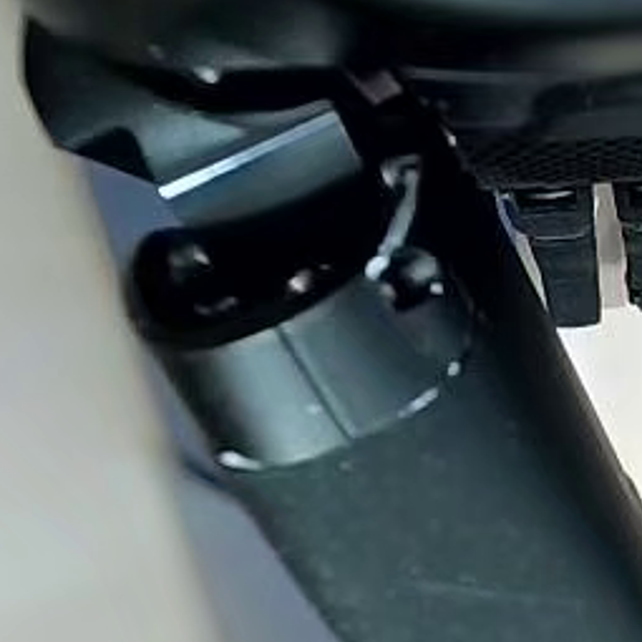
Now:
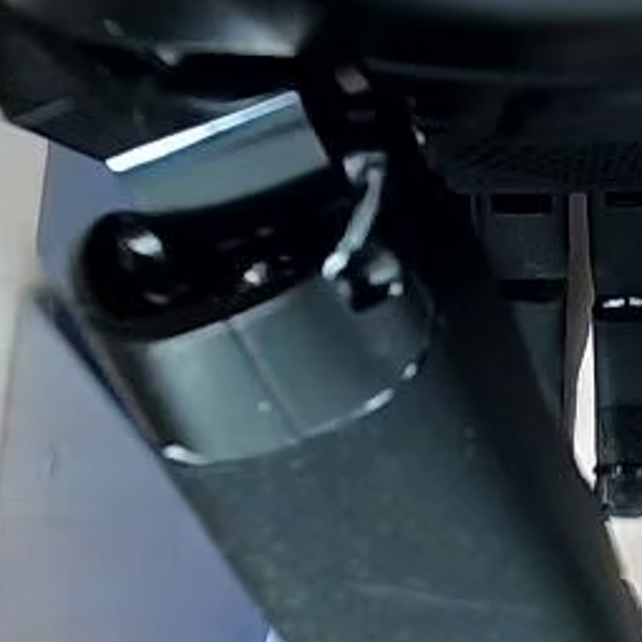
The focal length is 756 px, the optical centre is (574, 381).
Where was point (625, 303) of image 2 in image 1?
moved
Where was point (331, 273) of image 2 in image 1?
moved
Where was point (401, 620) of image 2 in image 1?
on the gripper
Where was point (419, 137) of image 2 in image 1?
on the gripper
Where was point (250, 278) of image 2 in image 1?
on the gripper
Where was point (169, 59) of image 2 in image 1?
on the gripper
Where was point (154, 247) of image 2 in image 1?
on the gripper
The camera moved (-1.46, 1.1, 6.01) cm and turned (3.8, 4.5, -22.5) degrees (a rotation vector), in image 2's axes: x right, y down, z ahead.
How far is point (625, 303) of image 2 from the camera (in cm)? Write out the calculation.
In image 1: it moved, so can't triangulate
Depth ~ 14.0 cm
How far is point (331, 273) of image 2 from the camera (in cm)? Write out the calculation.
In image 1: it moved, so can't triangulate
Depth ~ 5.4 cm
